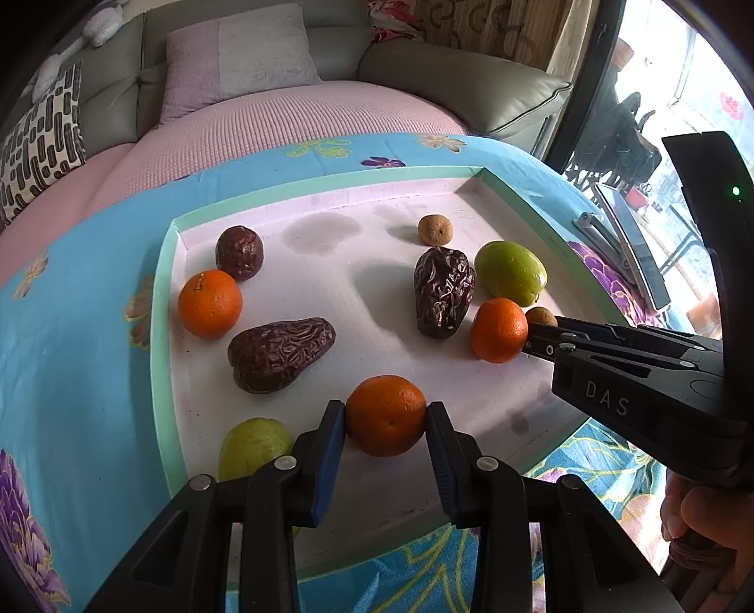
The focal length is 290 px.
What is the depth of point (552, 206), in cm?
28.2
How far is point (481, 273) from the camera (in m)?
0.18
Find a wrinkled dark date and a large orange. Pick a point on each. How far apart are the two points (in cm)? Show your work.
Wrinkled dark date: pixel (268, 356), depth ≈ 11.8 cm
Large orange: pixel (386, 409), depth ≈ 10.9 cm
Offset in the image plane ≈ 5.4 cm
Depth offset = 11.8 − 10.9 = 0.9 cm
Distance = √(offset in the image plane² + depth offset²) = √(5.4² + 0.9²) = 5.5 cm
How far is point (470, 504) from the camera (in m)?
0.06
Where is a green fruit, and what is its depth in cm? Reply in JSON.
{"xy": [509, 271], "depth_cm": 16.1}
